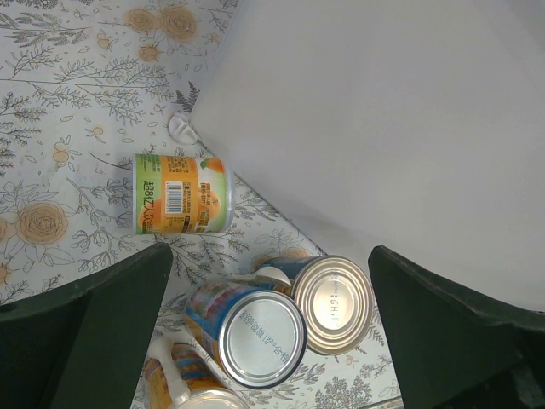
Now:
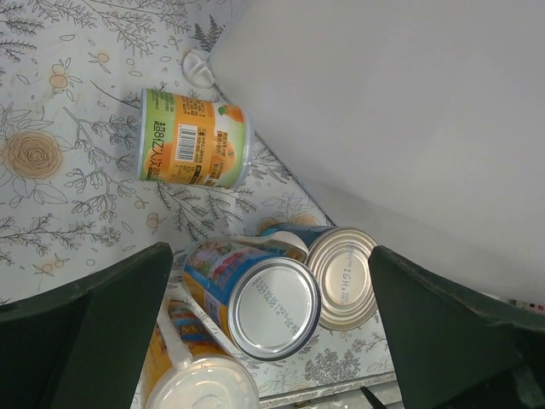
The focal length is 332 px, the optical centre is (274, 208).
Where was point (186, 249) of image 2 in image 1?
[186, 293]
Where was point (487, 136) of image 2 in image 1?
[425, 163]
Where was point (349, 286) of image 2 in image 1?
[338, 311]
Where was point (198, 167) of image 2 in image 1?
[187, 217]
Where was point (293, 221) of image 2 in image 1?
[285, 255]
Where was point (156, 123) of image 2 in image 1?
[145, 183]
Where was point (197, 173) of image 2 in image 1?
[187, 222]
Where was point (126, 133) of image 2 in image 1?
[123, 193]
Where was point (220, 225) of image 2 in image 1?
[216, 267]
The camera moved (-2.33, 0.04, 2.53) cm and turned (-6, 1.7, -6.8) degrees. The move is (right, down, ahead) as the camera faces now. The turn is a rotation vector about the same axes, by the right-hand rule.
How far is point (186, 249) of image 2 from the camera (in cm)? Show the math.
Match in image 1: (186, 293)
Lens distortion: small
With the camera's turn undone = (186, 293) rotated by (6, -1.7, 6.8) degrees = (170, 246)
Parallax in x = 170 - 186 = -16 px
Pixels from centre = 170 - 274 = -104 px
Depth = (focal length * move right - pixels from centre * move ahead) / parallax = (332 * (-2.33) - (-104) * 2.53) / (-16) = (-773.56 - (-263.12)) / (-16) = -510.44 / (-16) = 31.9 cm
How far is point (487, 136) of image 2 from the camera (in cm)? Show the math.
Match in image 1: (425, 163)
Lens distortion: small
With the camera's turn undone = (425, 163) rotated by (6, -1.7, 6.8) degrees = (422, 146)
Parallax in x = 422 - 487 = -65 px
Pixels from centre = 422 - 274 = 148 px
Depth = (focal length * move right - pixels from centre * move ahead) / parallax = (332 * (-2.33) - 148 * 2.53) / (-65) = (-773.56 - 374.44) / (-65) = -1148 / (-65) = 17.7 cm
